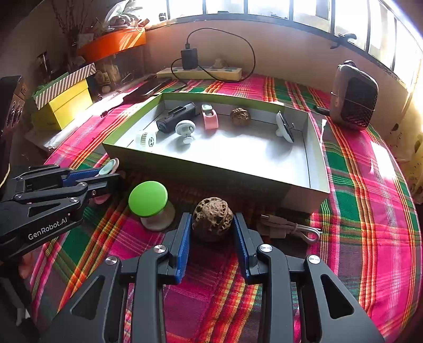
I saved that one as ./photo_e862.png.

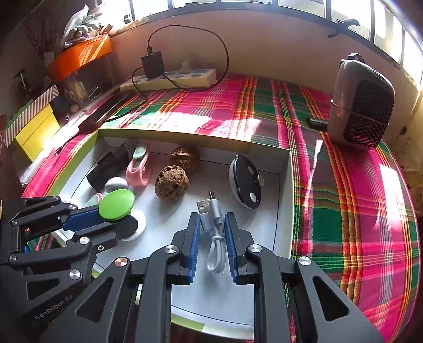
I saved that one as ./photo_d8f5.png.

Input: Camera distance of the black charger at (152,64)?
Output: 30.9 centimeters
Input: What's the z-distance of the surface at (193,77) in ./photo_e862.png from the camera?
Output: 40.1 centimeters
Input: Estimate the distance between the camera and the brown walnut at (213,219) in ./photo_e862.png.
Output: 10.5 centimeters
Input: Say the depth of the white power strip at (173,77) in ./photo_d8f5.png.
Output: 31.9 centimeters
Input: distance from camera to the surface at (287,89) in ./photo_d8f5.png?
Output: 31.0 centimeters
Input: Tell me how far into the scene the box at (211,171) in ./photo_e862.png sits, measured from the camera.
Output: 13.3 centimeters
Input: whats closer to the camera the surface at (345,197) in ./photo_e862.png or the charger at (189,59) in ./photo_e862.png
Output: the surface at (345,197) in ./photo_e862.png
